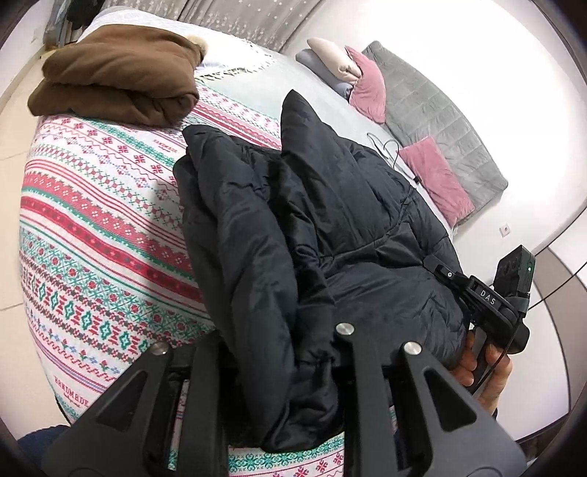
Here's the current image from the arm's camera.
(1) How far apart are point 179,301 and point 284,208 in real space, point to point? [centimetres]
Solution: 13.7 cm
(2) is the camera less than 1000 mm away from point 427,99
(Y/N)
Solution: N
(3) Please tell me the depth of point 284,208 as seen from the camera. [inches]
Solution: 5.3 in
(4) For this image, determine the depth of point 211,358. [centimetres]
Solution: 6.5 cm
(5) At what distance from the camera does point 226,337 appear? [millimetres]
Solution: 79 mm
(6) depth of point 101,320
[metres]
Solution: 0.135 m
